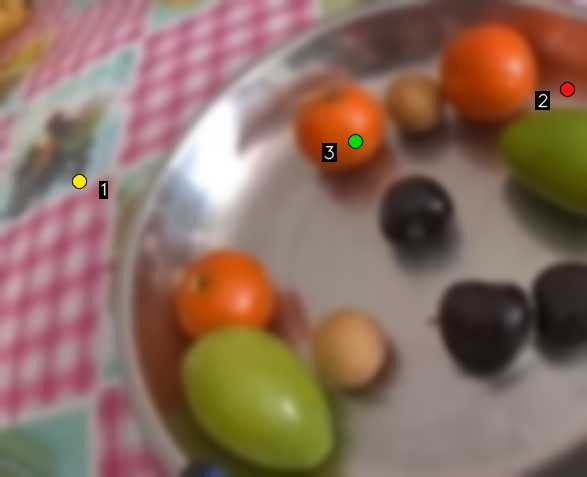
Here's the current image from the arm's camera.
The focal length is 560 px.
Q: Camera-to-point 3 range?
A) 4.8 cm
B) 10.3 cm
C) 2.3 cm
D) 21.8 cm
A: D
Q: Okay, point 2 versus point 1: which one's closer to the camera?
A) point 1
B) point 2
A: B
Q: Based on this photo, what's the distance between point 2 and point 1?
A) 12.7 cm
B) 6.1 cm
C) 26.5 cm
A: C
